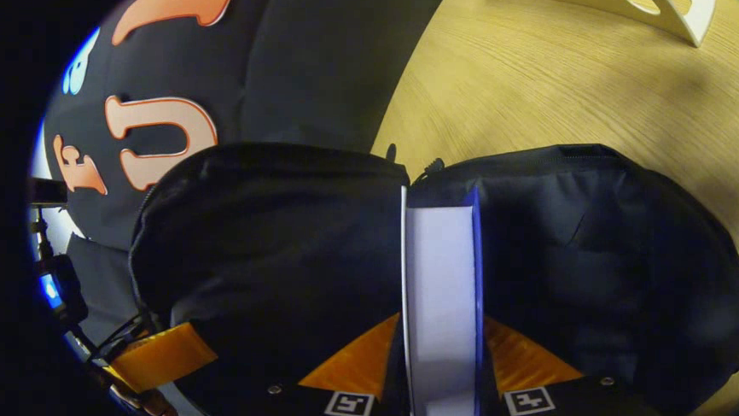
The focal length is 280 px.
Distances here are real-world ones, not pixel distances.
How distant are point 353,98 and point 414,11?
0.837 feet

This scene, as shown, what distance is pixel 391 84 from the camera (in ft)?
1.830

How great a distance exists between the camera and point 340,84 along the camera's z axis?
0.529m

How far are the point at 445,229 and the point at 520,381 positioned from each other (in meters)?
0.083

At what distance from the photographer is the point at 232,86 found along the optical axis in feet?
1.494

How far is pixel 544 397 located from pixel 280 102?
2.035ft

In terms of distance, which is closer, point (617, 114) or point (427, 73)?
point (617, 114)

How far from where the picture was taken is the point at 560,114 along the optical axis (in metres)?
0.175

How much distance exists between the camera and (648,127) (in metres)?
0.098

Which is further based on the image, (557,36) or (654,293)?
(557,36)

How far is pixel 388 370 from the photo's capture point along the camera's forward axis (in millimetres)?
91

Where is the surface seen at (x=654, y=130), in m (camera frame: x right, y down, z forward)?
(0.174, -0.060, 0.094)

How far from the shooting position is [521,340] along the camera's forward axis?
0.322 feet

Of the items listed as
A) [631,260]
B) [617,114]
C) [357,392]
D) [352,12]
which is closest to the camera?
[357,392]

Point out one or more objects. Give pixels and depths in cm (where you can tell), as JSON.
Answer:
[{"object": "thick book", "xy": [441, 274], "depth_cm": 11.8}, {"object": "schoolbag", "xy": [607, 257]}]

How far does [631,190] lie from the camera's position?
0.338 feet

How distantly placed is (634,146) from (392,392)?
209 mm

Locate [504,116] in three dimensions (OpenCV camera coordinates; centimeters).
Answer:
(13.5, -11.0, 24.4)
